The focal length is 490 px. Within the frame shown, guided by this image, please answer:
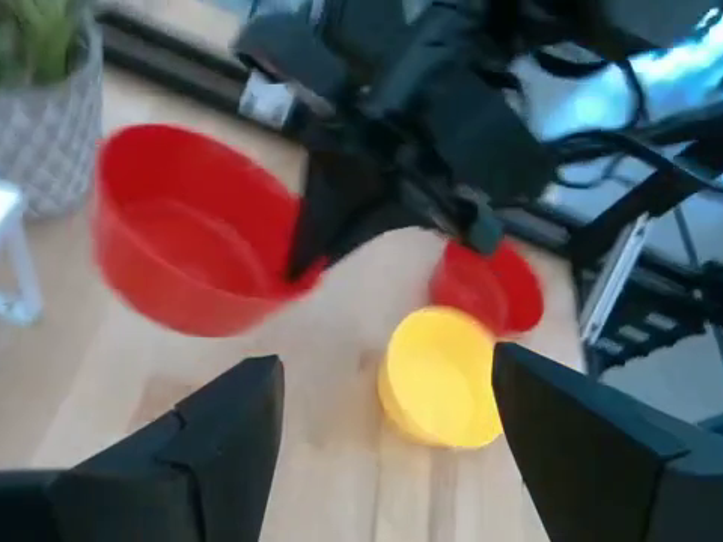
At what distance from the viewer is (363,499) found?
0.37m

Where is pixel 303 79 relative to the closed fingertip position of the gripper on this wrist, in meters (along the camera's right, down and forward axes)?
(-0.030, -0.101, 0.094)

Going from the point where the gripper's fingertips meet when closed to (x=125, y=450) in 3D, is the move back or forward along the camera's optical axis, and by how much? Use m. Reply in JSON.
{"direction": "back", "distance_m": 0.048}

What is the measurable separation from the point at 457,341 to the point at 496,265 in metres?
0.12

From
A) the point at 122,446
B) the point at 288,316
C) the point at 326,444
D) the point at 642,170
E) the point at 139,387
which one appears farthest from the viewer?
the point at 642,170

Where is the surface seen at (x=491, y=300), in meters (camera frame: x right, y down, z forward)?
(0.138, 0.031, 0.526)

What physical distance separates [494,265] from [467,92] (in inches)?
13.07

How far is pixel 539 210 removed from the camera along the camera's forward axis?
63.1cm

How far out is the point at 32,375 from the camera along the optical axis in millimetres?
315

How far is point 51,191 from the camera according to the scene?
1.128 feet

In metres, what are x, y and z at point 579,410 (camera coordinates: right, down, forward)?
(0.033, 0.021, 0.075)

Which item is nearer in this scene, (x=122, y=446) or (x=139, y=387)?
(x=122, y=446)

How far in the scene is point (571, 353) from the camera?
54.4cm

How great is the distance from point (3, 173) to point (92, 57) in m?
0.10

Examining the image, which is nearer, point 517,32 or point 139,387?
point 517,32

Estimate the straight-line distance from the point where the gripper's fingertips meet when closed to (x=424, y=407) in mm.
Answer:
330

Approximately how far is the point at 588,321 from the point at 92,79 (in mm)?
538

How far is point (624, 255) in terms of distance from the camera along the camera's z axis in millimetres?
558

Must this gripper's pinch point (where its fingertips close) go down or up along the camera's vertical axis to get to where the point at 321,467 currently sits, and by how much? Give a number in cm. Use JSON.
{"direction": "down", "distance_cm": 12.8}

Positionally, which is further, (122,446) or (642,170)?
(642,170)

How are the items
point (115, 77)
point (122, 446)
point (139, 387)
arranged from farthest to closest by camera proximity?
point (115, 77) > point (139, 387) > point (122, 446)

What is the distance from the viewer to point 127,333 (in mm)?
356

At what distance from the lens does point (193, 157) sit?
26.8cm

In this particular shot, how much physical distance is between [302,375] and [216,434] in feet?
1.11

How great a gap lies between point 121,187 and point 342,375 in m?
0.24

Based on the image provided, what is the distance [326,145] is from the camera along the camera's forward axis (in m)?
0.24

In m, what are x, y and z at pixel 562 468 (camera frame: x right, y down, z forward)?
(0.032, 0.032, 0.080)
